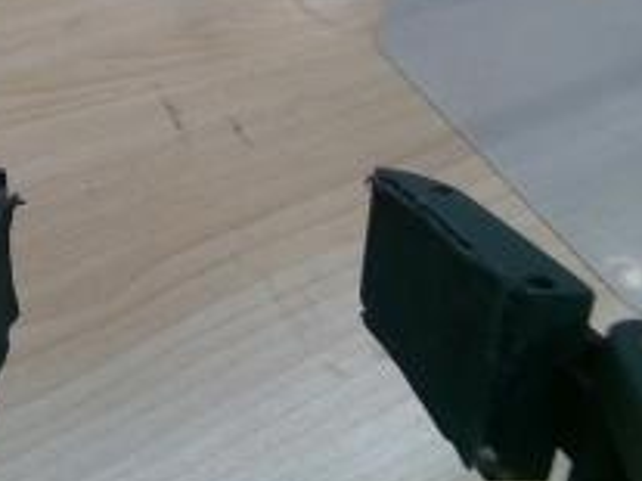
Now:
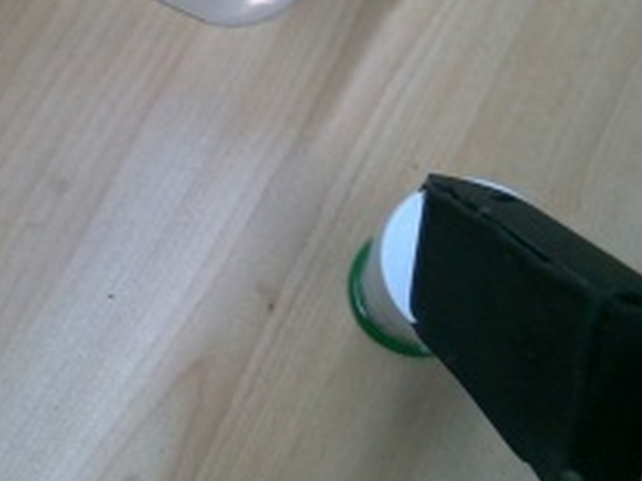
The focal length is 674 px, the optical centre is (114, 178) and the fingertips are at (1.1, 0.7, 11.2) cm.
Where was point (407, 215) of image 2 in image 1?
out of view
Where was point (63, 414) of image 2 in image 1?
out of view
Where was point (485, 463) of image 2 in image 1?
out of view
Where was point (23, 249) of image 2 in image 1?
[311, 385]
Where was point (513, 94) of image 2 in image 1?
out of view
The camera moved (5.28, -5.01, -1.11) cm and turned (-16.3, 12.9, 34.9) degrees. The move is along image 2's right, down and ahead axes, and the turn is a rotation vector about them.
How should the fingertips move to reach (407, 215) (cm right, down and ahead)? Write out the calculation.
In image 1: out of view, so can't triangulate
Depth ≈ 15.8 cm
Right of the camera = (x − centre x) × depth ÷ focal length = (407 − 114) × 15.8 ÷ 674 = 6.9 cm
Down from the camera = (y − centre y) × depth ÷ focal length = (215 − 178) × 15.8 ÷ 674 = 0.9 cm
From the fingertips = (right, down, depth) − fingertips = (6.9, 0.9, 15.8) − (1.1, 0.7, 11.2) = (5.8, 0.2, 4.6) cm
If I closed now, would that point be between the fingertips? no
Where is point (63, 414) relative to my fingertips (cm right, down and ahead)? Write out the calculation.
In image 1: out of view, so can't triangulate
Depth ≈ 20.9 cm
Right of the camera = (x − centre x) × depth ÷ focal length = (63 − 114) × 20.9 ÷ 674 = -1.6 cm
Down from the camera = (y − centre y) × depth ÷ focal length = (414 − 178) × 20.9 ÷ 674 = 7.3 cm
From the fingertips = (right, down, depth) − fingertips = (-1.6, 7.3, 20.9) − (1.1, 0.7, 11.2) = (-2.7, 6.6, 9.7) cm
If I closed now, would that point be between the fingertips? no
